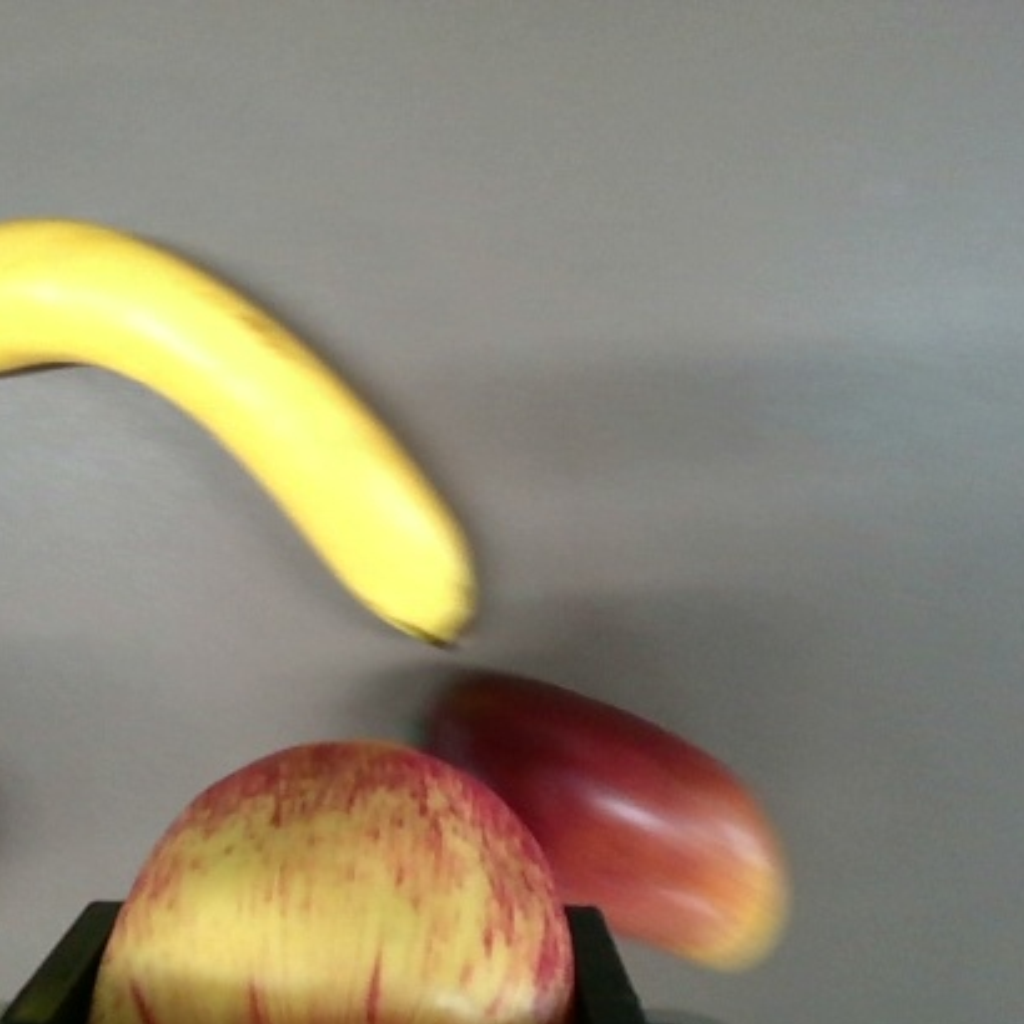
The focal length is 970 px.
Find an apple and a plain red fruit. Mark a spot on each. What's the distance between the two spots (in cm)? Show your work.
Apple: pixel (330, 1012), depth ≈ 11.3 cm
Plain red fruit: pixel (648, 825), depth ≈ 26.3 cm
Difference across the image ≈ 7.6 cm
Depth difference = 26.3 - 11.3 = 15.0 cm
Total distance = sqrt(difference across the image^2 + depth difference^2) = sqrt(7.6^2 + 15.0^2) = 16.8 cm
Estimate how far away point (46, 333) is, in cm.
25.9
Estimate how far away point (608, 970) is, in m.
0.133
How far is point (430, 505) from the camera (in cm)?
27.1
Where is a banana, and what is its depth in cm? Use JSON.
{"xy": [13, 293], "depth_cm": 25.5}
